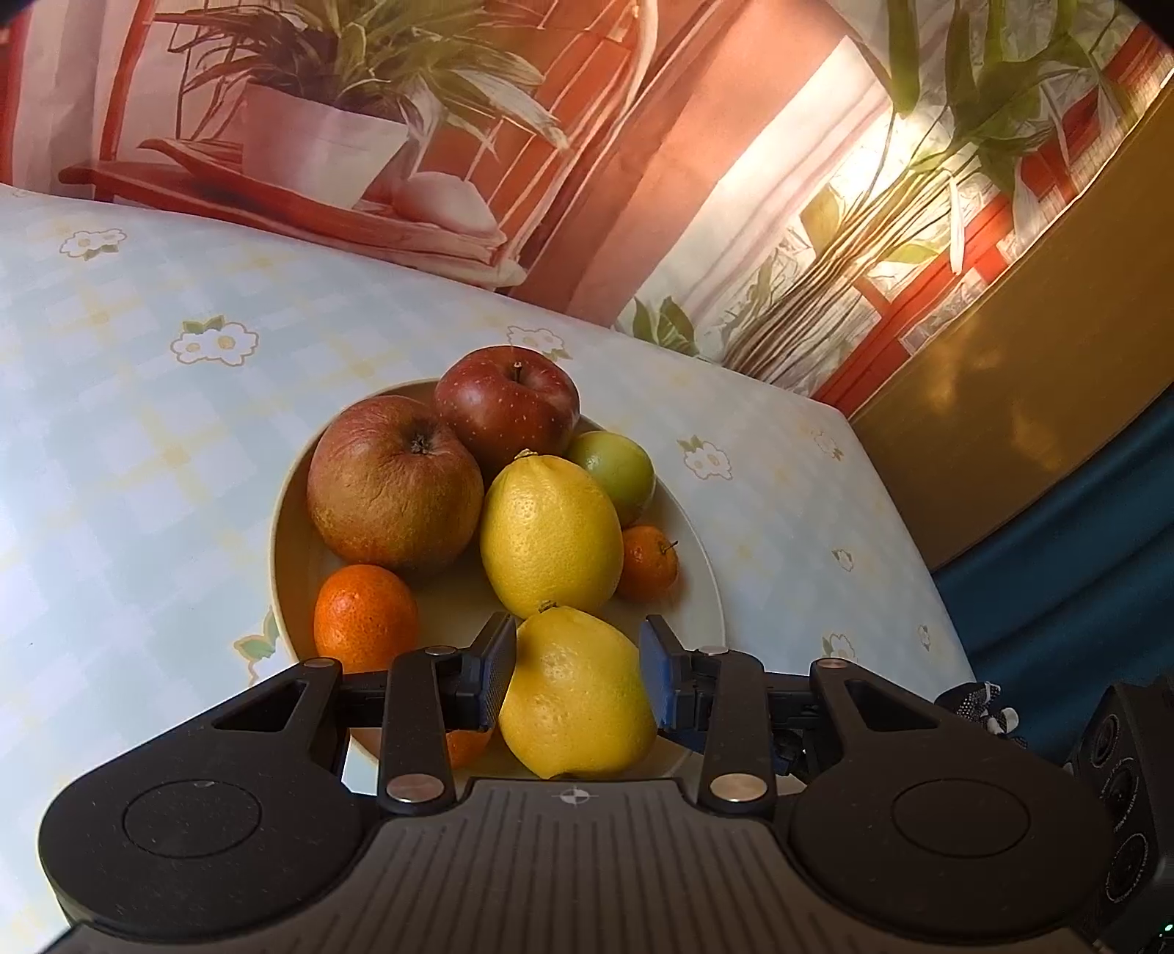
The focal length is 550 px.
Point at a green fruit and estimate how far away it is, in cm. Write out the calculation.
Pixel: (617, 461)
Endpoints: (588, 432), (646, 505)
Size in the image = √((646 - 588)² + (505 - 432)²) = 93 px
Actual size ≈ 4.1 cm
Depth = focal length · actual size / size in the image = 550 · 4.1 / 93 = 24.2 cm
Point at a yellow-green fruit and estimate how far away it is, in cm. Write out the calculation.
Pixel: (552, 541)
Endpoints: (480, 542), (619, 526)
Size in the image = √((619 - 480)² + (542 - 526)²) = 140 px
Actual size ≈ 5.0 cm
Depth = focal length · actual size / size in the image = 550 · 5.0 / 140 = 19.6 cm
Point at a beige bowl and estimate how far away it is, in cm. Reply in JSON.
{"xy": [458, 601], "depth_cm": 21.1}
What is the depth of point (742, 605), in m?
0.30
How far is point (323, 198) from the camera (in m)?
0.35
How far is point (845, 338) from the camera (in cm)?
57.2
